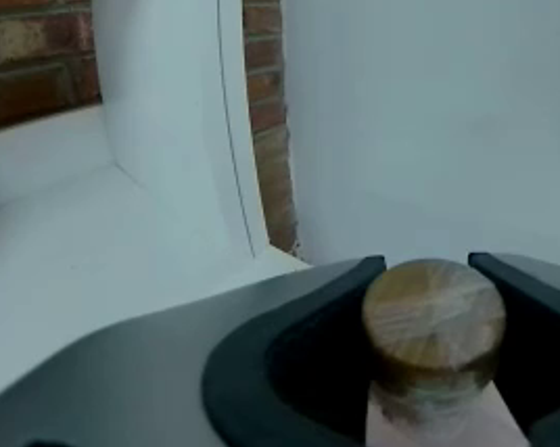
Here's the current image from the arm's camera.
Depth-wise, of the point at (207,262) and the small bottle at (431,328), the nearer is the small bottle at (431,328).
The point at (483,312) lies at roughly 7.9 cm from the camera.
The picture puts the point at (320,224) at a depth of 68.0 cm.
